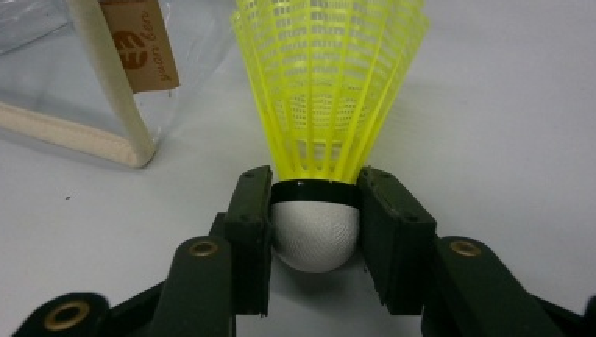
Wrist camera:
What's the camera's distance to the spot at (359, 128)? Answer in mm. 83 millimeters
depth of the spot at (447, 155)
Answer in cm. 12.2 centimeters
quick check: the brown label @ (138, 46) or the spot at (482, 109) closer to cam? the brown label @ (138, 46)
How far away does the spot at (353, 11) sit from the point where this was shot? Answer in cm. 7.8 centimeters
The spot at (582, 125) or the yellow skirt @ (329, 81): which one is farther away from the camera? the spot at (582, 125)
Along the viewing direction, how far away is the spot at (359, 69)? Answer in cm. 7.9 centimeters
